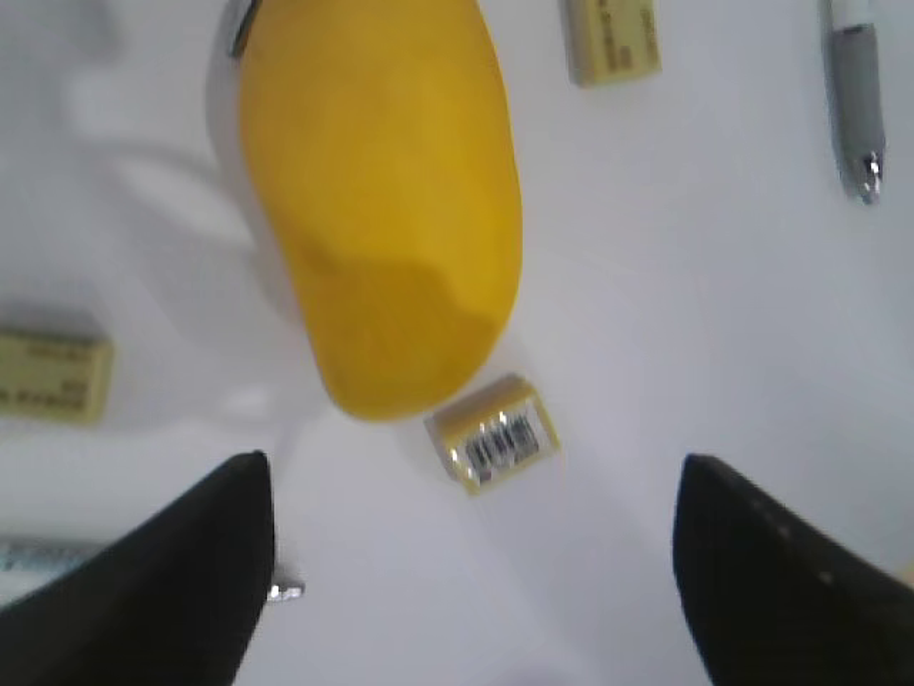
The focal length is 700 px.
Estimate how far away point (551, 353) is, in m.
0.219
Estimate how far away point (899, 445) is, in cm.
24.9
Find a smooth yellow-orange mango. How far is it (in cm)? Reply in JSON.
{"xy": [379, 150], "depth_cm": 15.1}
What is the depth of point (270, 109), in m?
0.157
